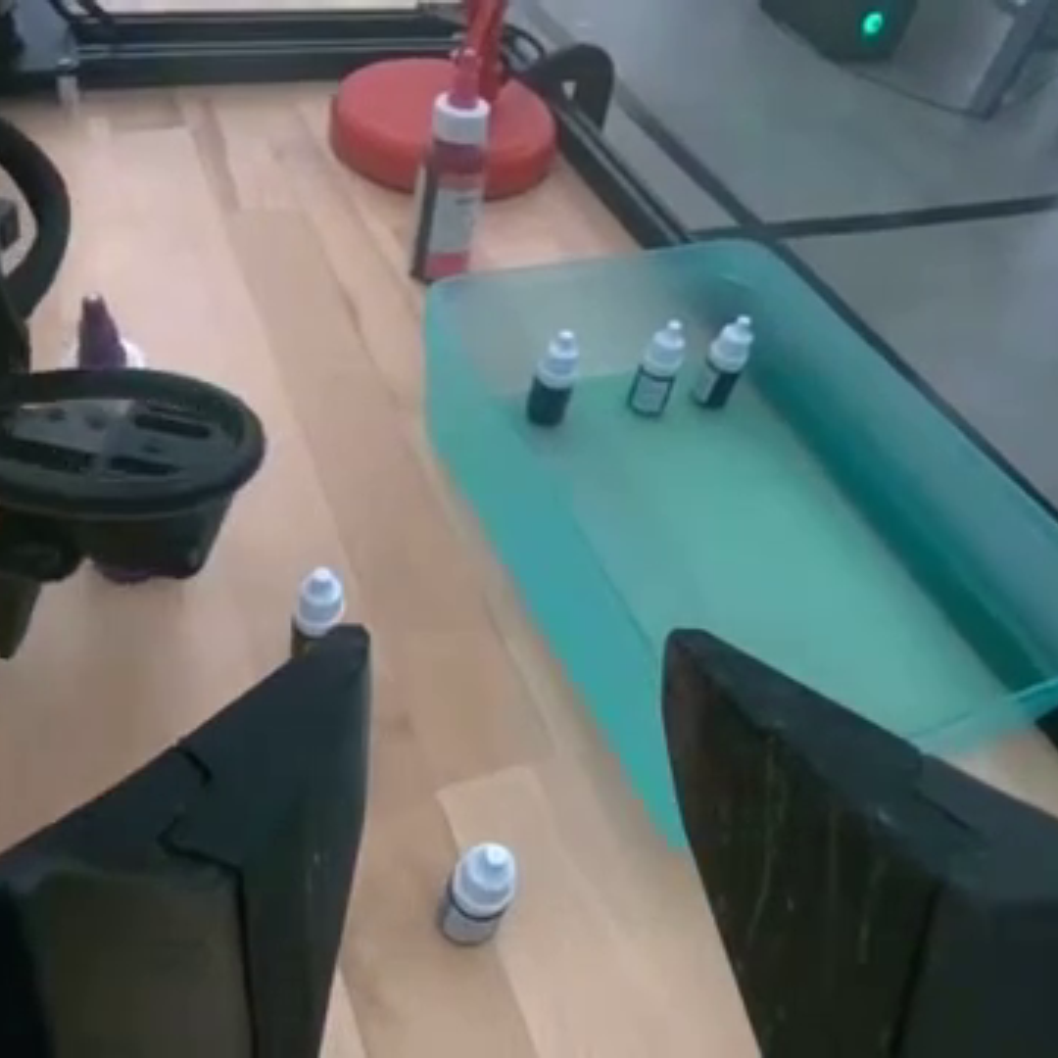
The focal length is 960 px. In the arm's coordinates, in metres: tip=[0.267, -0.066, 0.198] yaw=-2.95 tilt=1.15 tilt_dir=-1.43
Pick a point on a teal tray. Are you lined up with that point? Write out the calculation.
Teal tray: pixel (800, 524)
Going straight down, the gripper lands: below the picture
Error right in the picture ≈ 0.180 m
Error up in the picture ≈ 0.245 m
Picture right, in the arm's axes = (cos(yaw), sin(yaw)) = (cos(-2.95), sin(-2.95)) = (-0.982, -0.190)
Picture up, in the arm's axes = (-sin(yaw), cos(yaw)) = (0.190, -0.982)
Move = error right × picture right + error up × picture up = 0.180 × (-0.982, -0.190) + 0.245 × (0.190, -0.982) = (-0.130, -0.275) m
Goal = tip + move = (0.267, -0.066) + (-0.130, -0.275) = (0.137, -0.341) m
Length of the move = √((-0.130)² + (-0.275)²) = 0.304 m
Lined up (within 0.02 m)? 0.304 ≥ 0.02, so no
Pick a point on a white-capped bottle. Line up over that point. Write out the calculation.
White-capped bottle: pixel (730, 354)
Going straight down, the gripper lands: below the picture
Error right in the picture ≈ 0.151 m
Error up in the picture ≈ 0.320 m
Picture right, in the arm's axes = (cos(yaw), sin(yaw)) = (cos(-2.95), sin(-2.95)) = (-0.982, -0.190)
Picture up, in the arm's axes = (-sin(yaw), cos(yaw)) = (0.190, -0.982)
Move = error right × picture right + error up × picture up = 0.151 × (-0.982, -0.190) + 0.320 × (0.190, -0.982) = (-0.087, -0.343) m
Goal = tip + move = (0.267, -0.066) + (-0.087, -0.343) = (0.180, -0.409) m
Length of the move = √((-0.087)² + (-0.343)²) = 0.354 m
Lined up before moving (within 0.02 m)? 0.354 ≥ 0.02, so no
